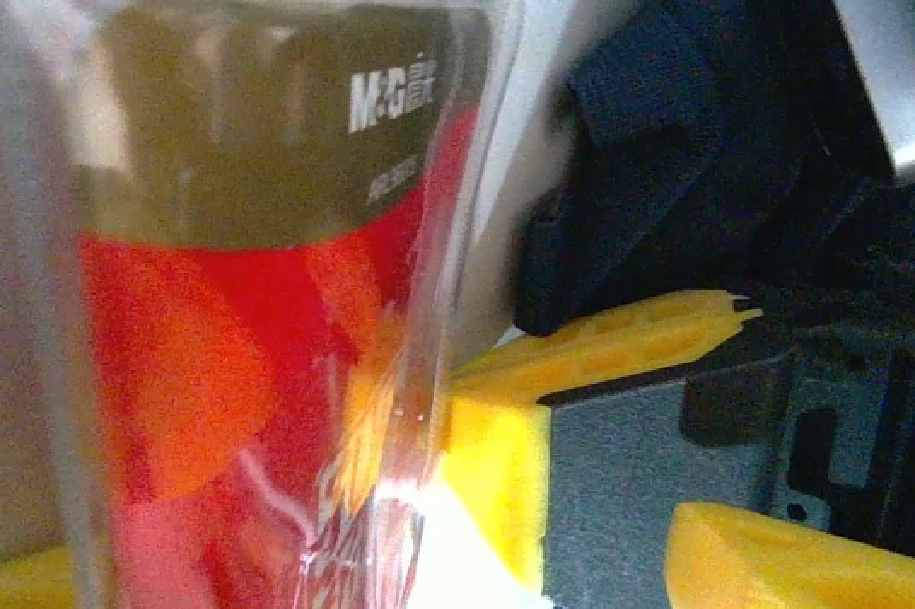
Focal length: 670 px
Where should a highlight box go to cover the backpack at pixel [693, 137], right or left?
right

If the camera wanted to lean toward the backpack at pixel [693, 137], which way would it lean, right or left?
right

